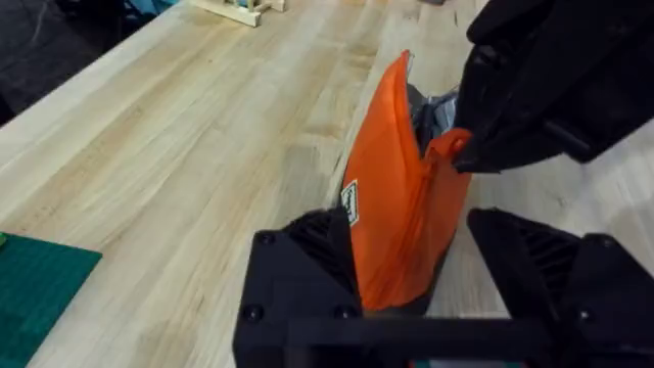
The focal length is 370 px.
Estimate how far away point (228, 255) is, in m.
0.28
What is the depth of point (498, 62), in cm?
17.9
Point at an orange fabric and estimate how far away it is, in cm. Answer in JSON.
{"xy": [412, 188], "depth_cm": 20.9}
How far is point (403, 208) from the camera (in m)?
0.21
